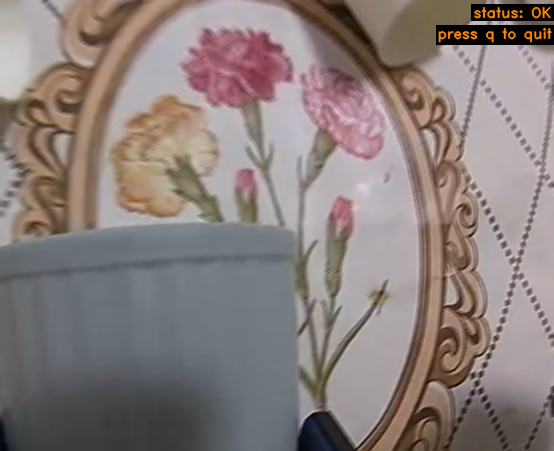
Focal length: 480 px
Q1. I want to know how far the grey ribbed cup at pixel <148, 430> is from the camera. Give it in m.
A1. 0.081

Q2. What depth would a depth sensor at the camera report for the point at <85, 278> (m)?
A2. 0.082

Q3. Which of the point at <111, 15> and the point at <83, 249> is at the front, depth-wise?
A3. point at <83, 249>

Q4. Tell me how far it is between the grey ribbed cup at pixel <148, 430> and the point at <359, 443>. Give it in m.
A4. 0.136

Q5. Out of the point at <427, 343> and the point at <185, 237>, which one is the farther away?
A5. point at <427, 343>

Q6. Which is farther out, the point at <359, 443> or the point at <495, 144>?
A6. point at <495, 144>

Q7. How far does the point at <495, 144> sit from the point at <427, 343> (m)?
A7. 0.113

